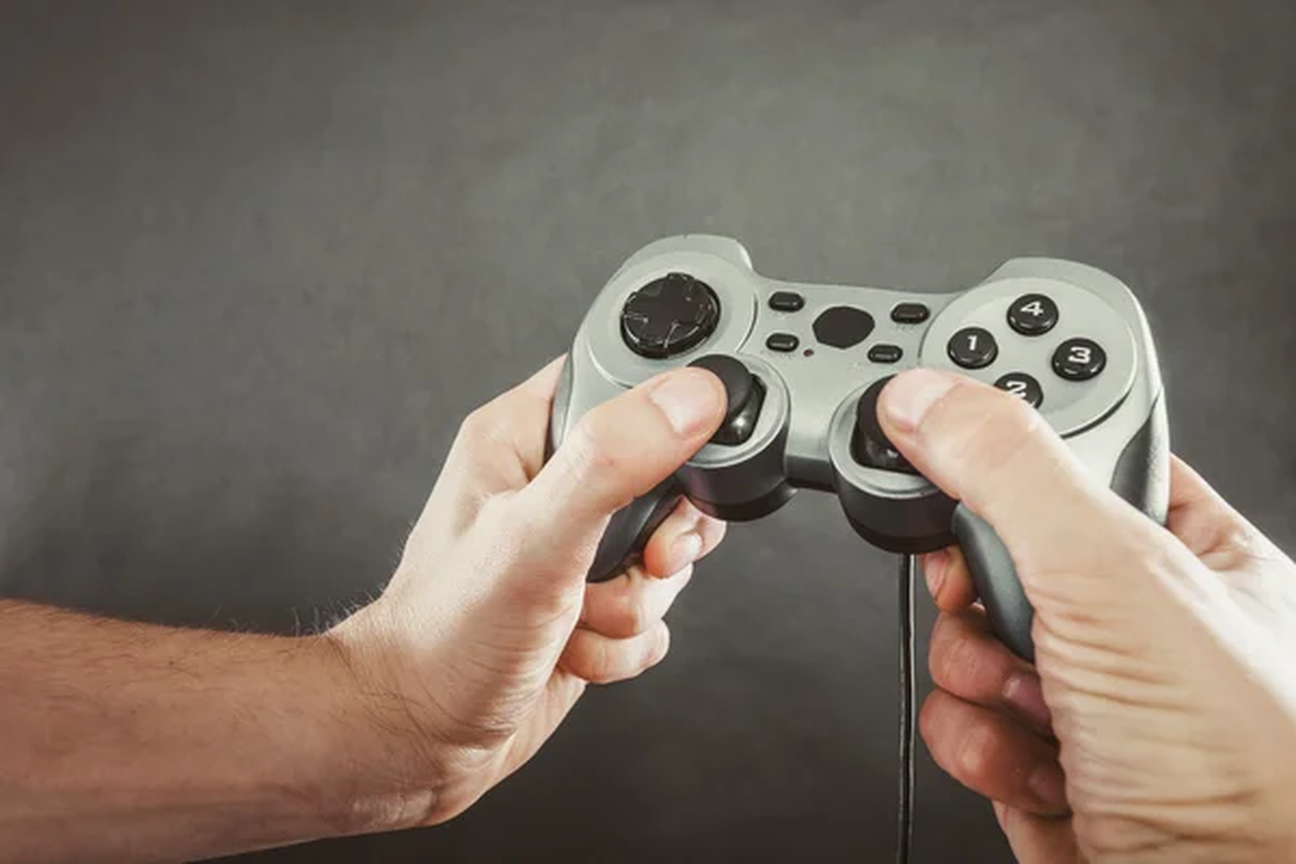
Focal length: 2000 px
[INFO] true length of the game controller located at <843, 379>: 15.3 cm
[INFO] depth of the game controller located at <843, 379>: 50.8 cm
